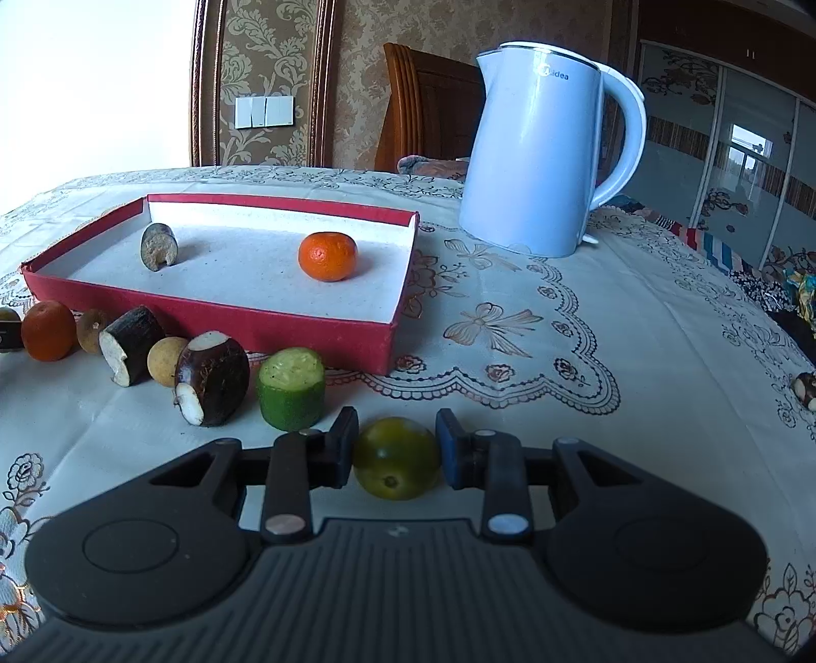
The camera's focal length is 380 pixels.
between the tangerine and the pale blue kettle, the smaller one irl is the tangerine.
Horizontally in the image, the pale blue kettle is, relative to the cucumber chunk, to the right.
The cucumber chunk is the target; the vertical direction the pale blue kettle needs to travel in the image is down.
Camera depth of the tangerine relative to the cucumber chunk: farther.
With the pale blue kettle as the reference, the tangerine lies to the left in the picture.
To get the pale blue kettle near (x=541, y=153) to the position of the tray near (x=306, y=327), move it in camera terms 0.18m to the left, 0.16m down and 0.13m back.
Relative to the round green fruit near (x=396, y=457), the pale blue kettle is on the right in the image.
